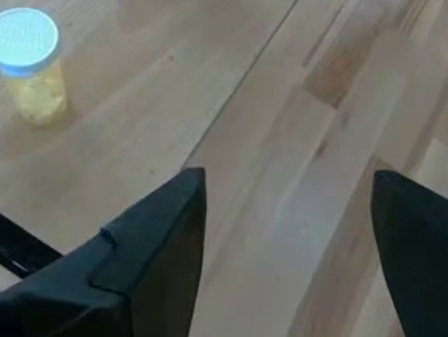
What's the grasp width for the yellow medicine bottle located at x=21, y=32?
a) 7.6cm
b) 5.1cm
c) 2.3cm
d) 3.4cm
c

